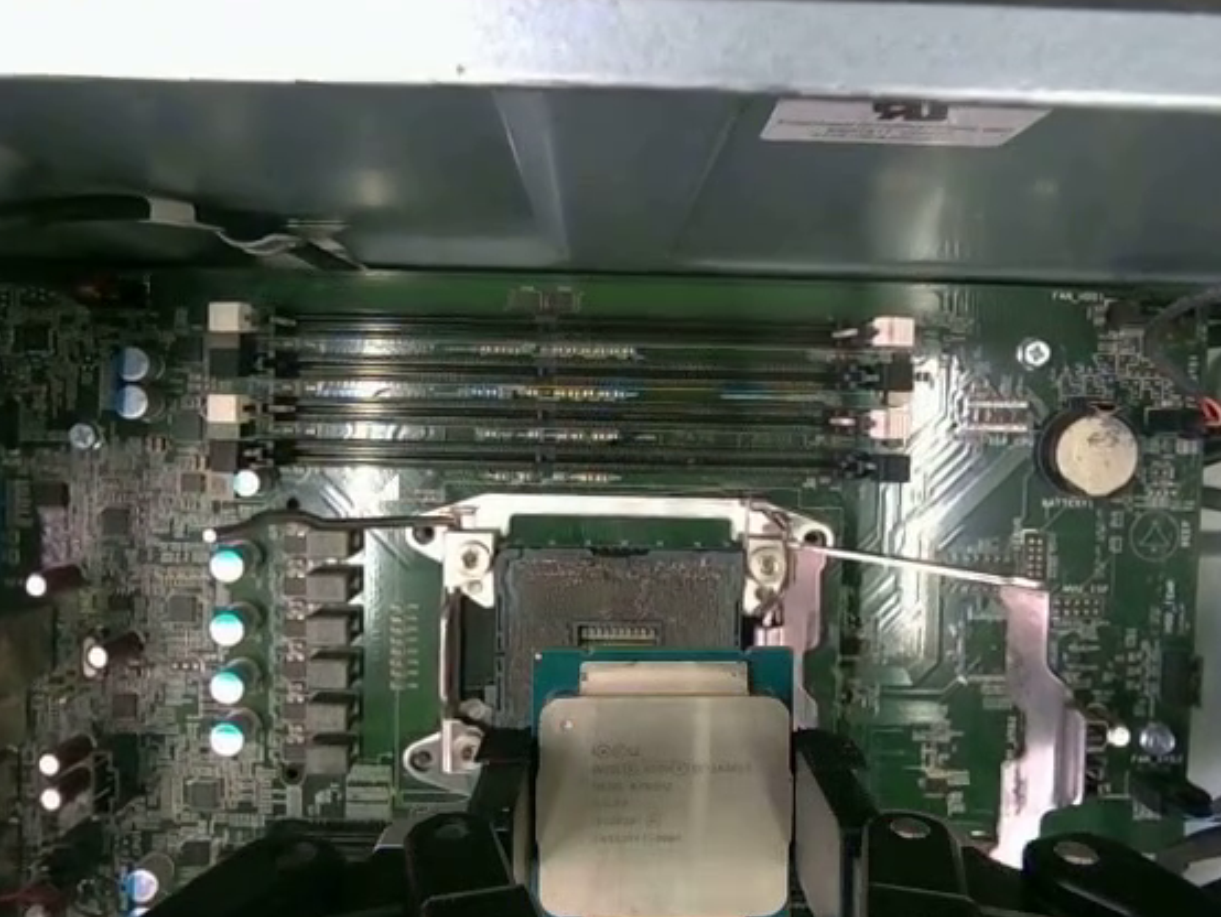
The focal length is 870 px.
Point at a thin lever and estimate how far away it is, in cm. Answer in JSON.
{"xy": [924, 565], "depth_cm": 21.3}
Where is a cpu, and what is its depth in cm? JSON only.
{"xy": [664, 796], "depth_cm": 14.3}
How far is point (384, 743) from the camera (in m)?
0.214
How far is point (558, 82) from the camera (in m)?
0.061
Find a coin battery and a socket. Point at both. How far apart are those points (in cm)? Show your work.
Coin battery: at (1089, 452), depth ≈ 20.9 cm
Socket: at (613, 598), depth ≈ 21.1 cm
Difference across the image ≈ 12.0 cm
Depth difference = 21.1 - 20.9 = 0.2 cm
Distance = √(difference across the image² + depth difference²) = √(12.0² + 0.2²) = 12.0 cm
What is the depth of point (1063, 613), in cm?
21.6
